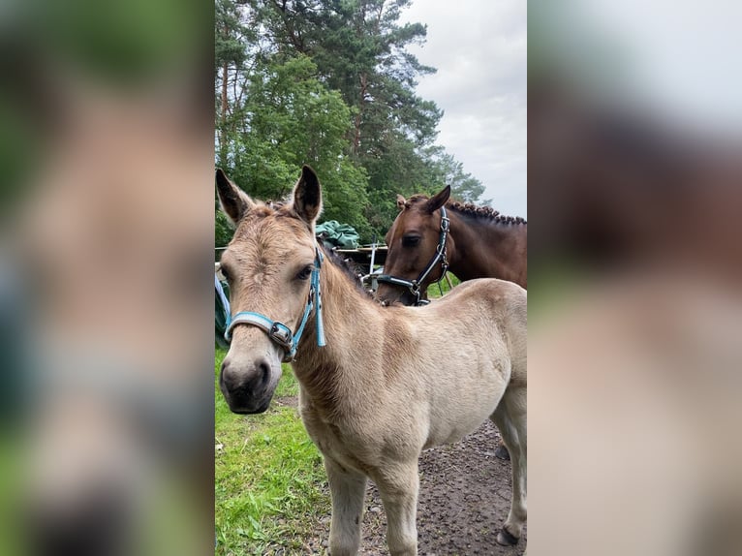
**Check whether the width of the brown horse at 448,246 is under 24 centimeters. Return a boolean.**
False

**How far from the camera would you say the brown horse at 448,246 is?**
Approximately 2.939 meters.

